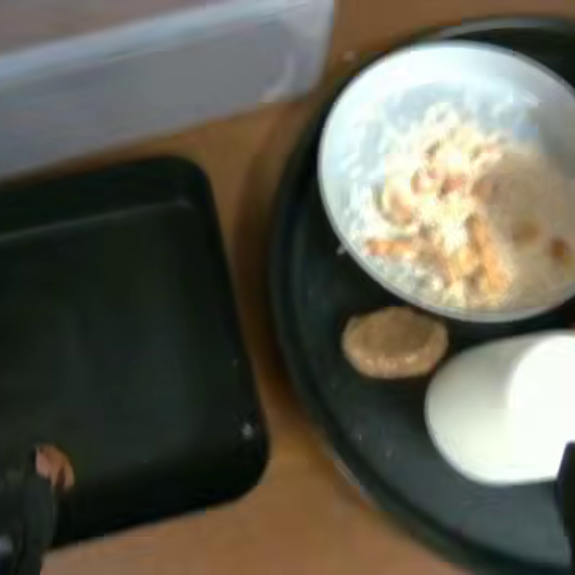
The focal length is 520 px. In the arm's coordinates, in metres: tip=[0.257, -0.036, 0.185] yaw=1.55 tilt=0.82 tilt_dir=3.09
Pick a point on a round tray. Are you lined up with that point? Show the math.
Round tray: at (491, 526)
Spot straight below the gripper: (295, 479)
Error right in the image ≈ 0.105 m
Error up in the image ≈ -0.023 m
Image right, in the arm's axes = (cos(yaw), sin(yaw)) = (cos(1.55), sin(1.55)) = (0.021, 1.000)
Image up, in the arm's axes = (-sin(yaw), cos(yaw)) = (-1.000, 0.021)
Move = error right * image right + error up * image up = 0.105 * (0.021, 1.000) + (-0.023) * (-1.000, 0.021) = (0.025, 0.105) m
Target = tip + move = (0.257, -0.036) + (0.025, 0.105) = (0.282, 0.069) m
Length of the move = sqrt(0.025^2 + 0.105^2) = 0.108 m
Lined up (within 0.02 m)? 0.108 >= 0.02, so no
